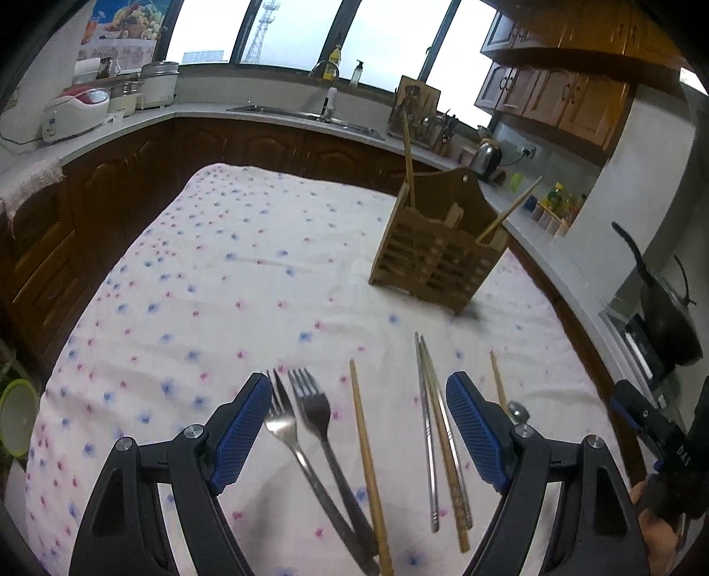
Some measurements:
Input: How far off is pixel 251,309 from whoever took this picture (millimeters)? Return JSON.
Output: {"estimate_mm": 287}
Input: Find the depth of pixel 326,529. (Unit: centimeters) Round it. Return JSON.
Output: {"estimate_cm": 15}
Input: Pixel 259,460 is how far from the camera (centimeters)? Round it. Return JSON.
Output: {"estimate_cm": 17}
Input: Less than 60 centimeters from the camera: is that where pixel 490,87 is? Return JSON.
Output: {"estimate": false}
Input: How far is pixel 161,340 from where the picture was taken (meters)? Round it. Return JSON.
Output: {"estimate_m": 0.22}
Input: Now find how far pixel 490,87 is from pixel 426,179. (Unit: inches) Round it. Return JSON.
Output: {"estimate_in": 77}
